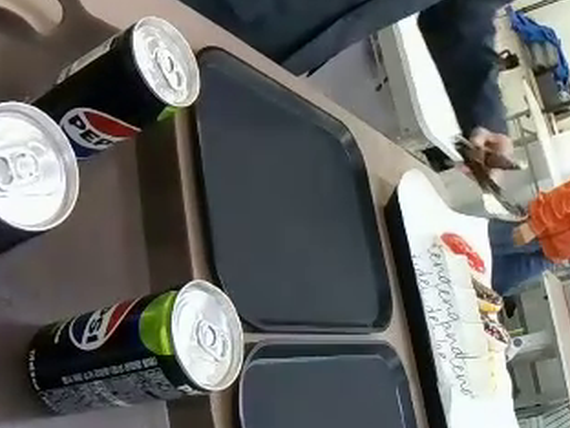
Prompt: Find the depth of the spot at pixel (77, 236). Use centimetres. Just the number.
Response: 40.9

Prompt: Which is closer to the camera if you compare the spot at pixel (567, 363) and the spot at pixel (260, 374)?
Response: spot at pixel (260, 374)

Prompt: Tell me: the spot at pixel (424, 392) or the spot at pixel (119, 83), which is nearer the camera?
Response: spot at pixel (119, 83)

